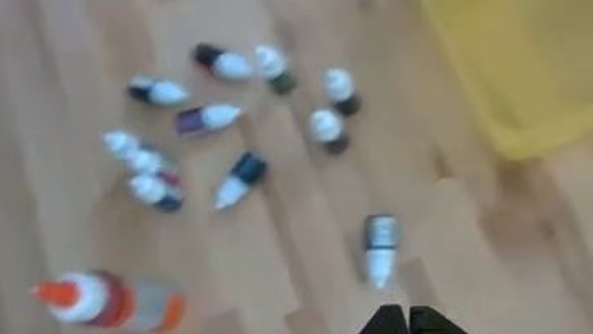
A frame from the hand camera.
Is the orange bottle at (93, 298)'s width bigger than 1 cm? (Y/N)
Y

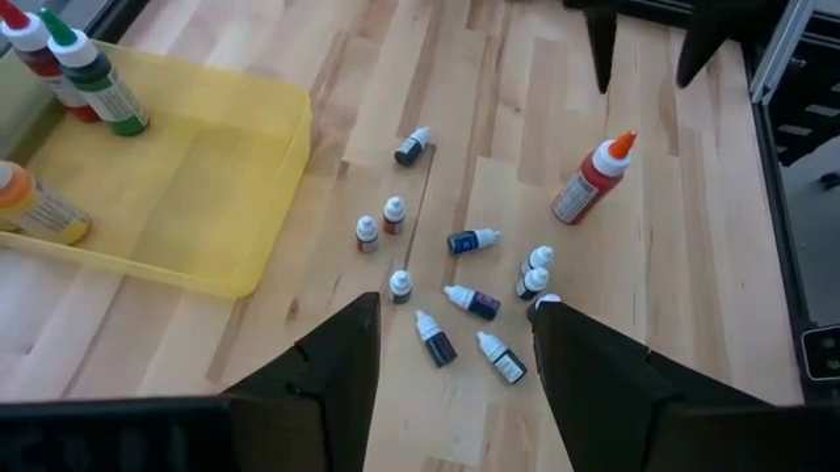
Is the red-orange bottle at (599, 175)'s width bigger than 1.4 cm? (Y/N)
Y

